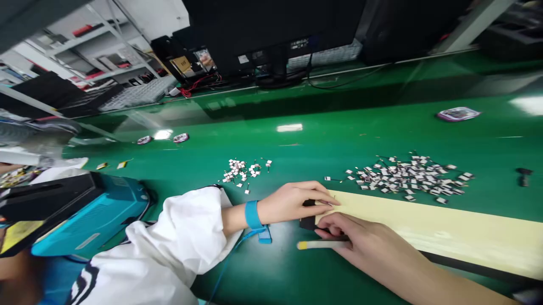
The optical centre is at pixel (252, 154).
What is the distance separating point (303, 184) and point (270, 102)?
0.569 metres

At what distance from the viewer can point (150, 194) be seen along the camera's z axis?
12.33 inches

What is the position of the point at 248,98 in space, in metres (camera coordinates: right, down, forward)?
(-0.018, -0.349, 0.617)

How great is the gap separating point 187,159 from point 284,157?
1.189 feet

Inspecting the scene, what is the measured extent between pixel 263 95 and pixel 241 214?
609mm

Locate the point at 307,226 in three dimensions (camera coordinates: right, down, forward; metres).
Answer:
(0.086, 0.148, 0.206)

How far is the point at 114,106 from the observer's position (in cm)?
73.9

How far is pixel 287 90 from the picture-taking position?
0.527m

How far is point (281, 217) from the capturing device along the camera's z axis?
0.610ft

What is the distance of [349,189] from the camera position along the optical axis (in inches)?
8.71

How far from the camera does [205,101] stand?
0.688 meters

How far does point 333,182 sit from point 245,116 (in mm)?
625

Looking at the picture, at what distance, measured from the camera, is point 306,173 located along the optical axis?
25.7 cm

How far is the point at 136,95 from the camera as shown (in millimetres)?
735

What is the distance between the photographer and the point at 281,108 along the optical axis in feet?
2.098

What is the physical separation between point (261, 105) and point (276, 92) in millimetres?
110

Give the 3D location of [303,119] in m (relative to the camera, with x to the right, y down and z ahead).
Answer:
(0.256, -0.237, 0.654)
